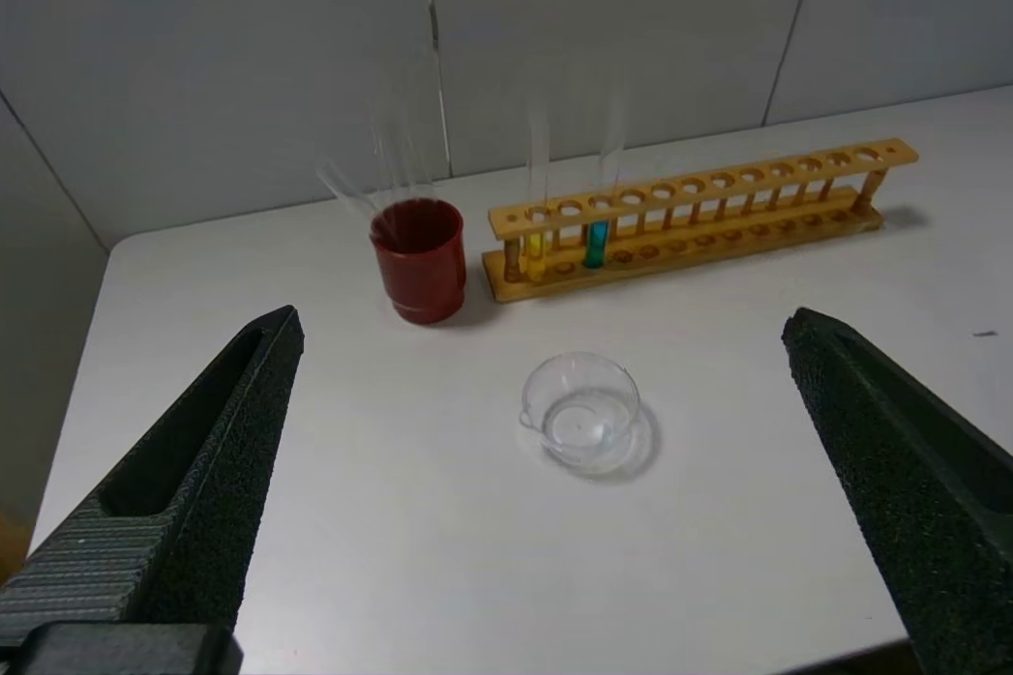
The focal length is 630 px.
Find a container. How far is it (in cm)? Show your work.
Pixel: (582, 410)
Edges: (527, 381), (629, 432)
Apparent span = √((629 - 527)² + (432 - 381)²) = 114 px
Actual span ≈ 9.2 cm
Distance from the camera = focal length × actual span / apparent span = 630 × 9.2 / 114 = 50.8 cm
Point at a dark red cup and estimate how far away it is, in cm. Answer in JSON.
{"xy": [419, 256], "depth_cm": 50.9}
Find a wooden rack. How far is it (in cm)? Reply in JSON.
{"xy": [723, 207], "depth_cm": 60.3}
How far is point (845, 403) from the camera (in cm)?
10.2
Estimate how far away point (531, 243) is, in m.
0.573
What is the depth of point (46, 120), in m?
0.594
